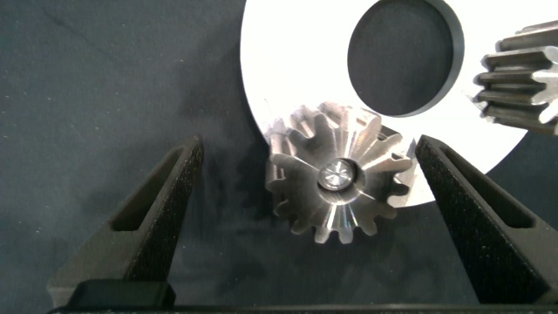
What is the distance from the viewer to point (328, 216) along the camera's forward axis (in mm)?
103

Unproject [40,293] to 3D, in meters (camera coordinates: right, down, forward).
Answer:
(-0.128, 0.072, 0.149)

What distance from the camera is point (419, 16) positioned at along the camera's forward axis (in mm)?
122

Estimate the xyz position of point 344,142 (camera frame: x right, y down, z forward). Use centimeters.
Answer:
(2.1, -0.5, 9.4)

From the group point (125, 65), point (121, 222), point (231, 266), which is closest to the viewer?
point (121, 222)

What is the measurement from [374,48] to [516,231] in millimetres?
87

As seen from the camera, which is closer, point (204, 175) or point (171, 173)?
point (171, 173)

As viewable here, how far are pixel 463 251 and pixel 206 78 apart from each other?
11.9 cm

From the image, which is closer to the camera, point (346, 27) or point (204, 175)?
point (346, 27)

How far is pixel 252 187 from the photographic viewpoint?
0.14 meters

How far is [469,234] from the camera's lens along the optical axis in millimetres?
88

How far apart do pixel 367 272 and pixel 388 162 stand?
0.08 m

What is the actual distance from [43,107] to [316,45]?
0.12 m

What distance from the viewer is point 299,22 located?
0.372ft

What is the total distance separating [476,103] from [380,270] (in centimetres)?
9.6

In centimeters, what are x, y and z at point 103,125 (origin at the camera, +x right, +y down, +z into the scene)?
(-8.3, -1.5, 13.0)

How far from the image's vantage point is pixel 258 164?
0.14 m

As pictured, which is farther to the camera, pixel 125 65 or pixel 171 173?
pixel 125 65

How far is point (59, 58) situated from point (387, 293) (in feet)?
0.65

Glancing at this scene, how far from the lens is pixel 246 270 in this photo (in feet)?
0.49

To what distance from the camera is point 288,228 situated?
145mm

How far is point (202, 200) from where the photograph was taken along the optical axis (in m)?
0.14

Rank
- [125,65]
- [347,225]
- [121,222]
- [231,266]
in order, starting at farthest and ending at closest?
[231,266], [125,65], [347,225], [121,222]
